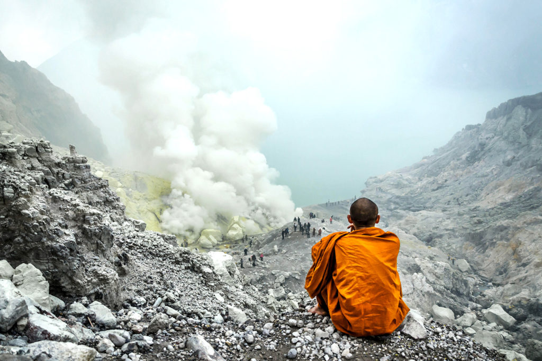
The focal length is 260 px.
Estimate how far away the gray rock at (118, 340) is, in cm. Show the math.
Edges: (108, 333), (124, 344)
Real size ≈ 25.4 cm
Size in pixels = √((124 - 108)² + (344 - 333)²) = 19 px
Distance from the camera = focal length × real size / size in pixels = 260 × 25.4 / 19 = 347.6 cm
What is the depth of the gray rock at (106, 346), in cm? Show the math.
Edges: (96, 346), (114, 346)
Real size ≈ 23.7 cm
Size in pixels = 114 - 96 = 18 px
Distance from the camera = focal length × real size / size in pixels = 260 × 23.7 / 18 = 342.3 cm
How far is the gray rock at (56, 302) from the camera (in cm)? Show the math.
Edges: (53, 295), (53, 313)
Real size ≈ 28.8 cm
Size in pixels = 313 - 295 = 18 px
Distance from the camera = focal length × real size / size in pixels = 260 × 28.8 / 18 = 416.0 cm
